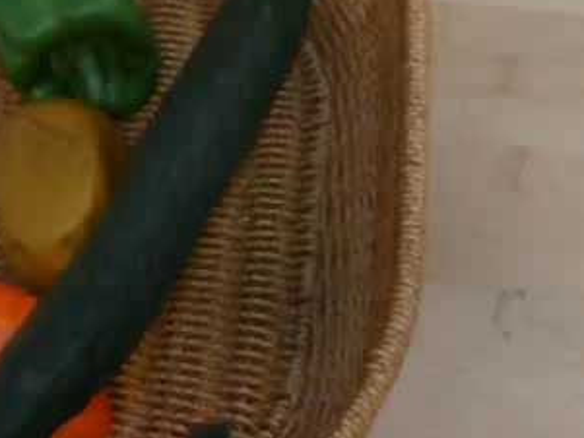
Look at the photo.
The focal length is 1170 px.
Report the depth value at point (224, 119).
Around 0.460 metres
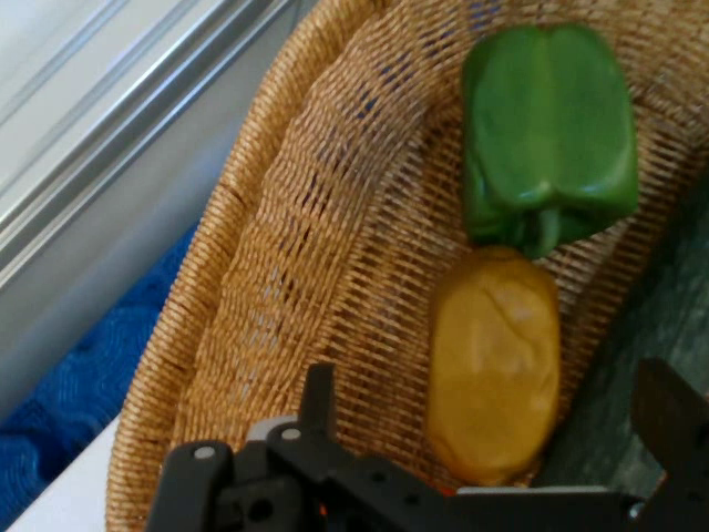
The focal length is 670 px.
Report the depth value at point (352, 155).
Around 0.302 metres
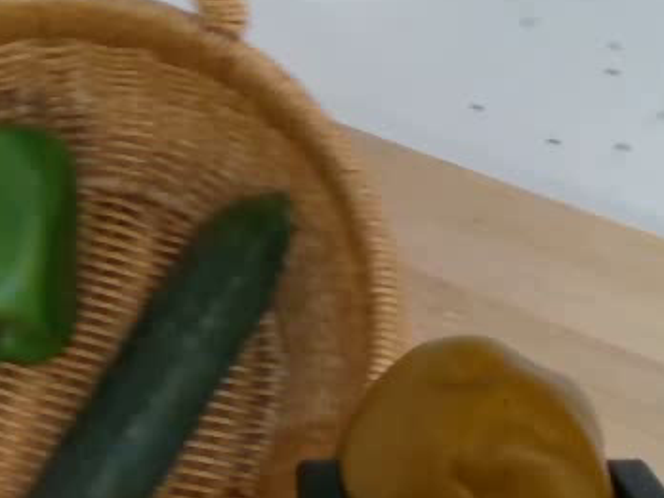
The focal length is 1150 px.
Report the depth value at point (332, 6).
Around 0.505 metres
